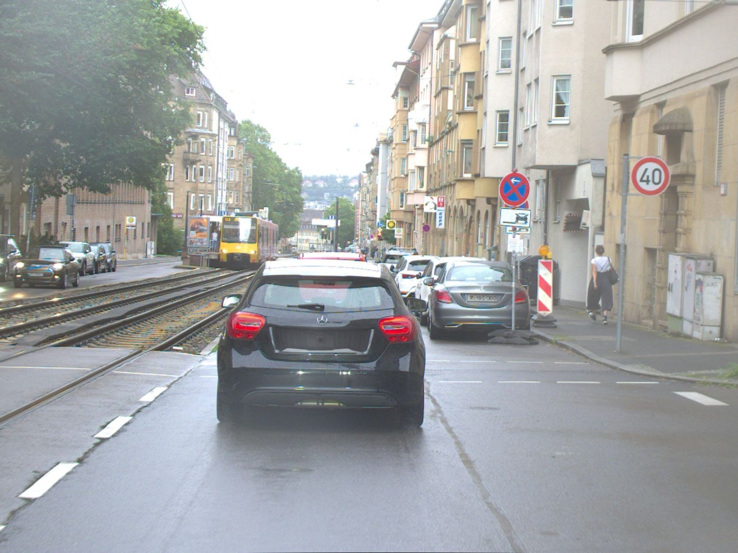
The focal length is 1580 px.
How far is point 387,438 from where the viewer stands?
1276cm

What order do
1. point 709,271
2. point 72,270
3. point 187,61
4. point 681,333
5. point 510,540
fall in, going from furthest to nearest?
point 187,61, point 72,270, point 681,333, point 709,271, point 510,540

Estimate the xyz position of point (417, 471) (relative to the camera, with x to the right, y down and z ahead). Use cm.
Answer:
(33, 131, 1070)

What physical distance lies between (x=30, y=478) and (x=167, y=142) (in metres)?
56.9

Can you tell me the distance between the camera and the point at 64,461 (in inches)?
430

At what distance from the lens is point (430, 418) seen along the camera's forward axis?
12814 millimetres

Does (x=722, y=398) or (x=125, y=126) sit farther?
(x=125, y=126)

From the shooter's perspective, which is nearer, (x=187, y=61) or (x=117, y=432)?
(x=117, y=432)

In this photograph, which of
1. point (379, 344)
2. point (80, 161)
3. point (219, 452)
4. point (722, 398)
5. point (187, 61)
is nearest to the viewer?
point (219, 452)

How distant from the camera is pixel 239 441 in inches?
484

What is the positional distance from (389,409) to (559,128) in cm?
3166

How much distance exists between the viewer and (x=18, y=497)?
9362 mm

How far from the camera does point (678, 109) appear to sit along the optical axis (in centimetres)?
3267

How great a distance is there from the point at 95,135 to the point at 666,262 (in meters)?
36.1

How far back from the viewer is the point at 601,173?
41395 mm

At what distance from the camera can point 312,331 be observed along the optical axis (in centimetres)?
1273

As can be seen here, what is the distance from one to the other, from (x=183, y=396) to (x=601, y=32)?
29.3 metres

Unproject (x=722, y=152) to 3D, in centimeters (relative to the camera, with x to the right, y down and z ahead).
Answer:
(619, -216, 2769)

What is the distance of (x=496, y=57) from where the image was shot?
65066 millimetres

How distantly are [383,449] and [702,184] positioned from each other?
17279 mm

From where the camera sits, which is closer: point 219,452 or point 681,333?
point 219,452

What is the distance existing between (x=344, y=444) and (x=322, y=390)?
464 mm

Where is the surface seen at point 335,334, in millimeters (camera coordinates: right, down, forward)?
(-272, 462, 12709)
